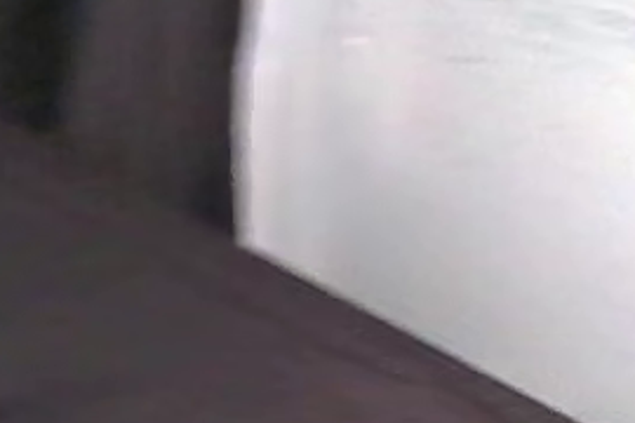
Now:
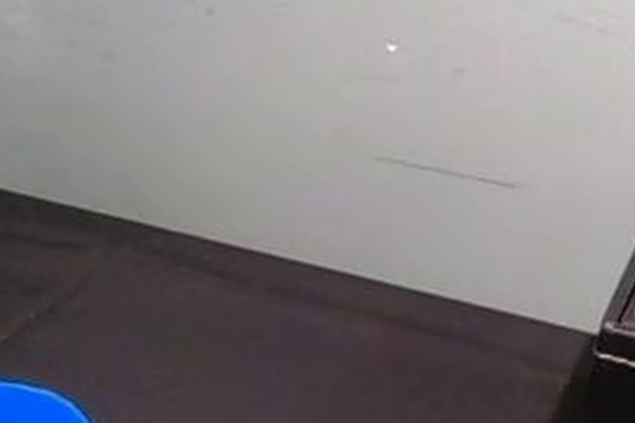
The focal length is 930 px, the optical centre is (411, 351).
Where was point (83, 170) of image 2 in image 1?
[418, 259]
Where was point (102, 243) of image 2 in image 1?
[426, 378]
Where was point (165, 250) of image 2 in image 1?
[483, 398]
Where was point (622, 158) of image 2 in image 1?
out of view
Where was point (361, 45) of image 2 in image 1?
out of view
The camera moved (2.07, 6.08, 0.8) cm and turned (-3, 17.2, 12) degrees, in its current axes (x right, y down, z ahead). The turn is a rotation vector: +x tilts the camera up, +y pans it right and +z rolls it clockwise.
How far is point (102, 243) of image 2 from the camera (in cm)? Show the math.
Same point in image 1: (426, 378)
Lens distortion: small
Corrected for the turn = (426, 378) rotated by (3, -17.2, -12) degrees = (142, 356)
Disparity in y = 356 - 243 = 113 px
Pixels from centre = 356 - 351 = 5 px
Depth = (focal length · move down - pixels from centre · move ahead) / disparity = (930 · 6.08 - 5 · 0.8) / 113 = (5654.4 - 4) / 113 = 5650.4 / 113 = 50.0 cm
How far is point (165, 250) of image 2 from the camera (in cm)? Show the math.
Same point in image 1: (483, 398)
Lens distortion: small
Corrected for the turn = (483, 398) rotated by (3, -17.2, -12) degrees = (206, 363)
Disparity in y = 363 - 250 = 113 px
Pixels from centre = 363 - 351 = 12 px
Depth = (focal length · move down - pixels from centre · move ahead) / disparity = (930 · 6.08 - 12 · 0.8) / 113 = (5654.4 - 9.6) / 113 = 5644.8 / 113 = 50.0 cm
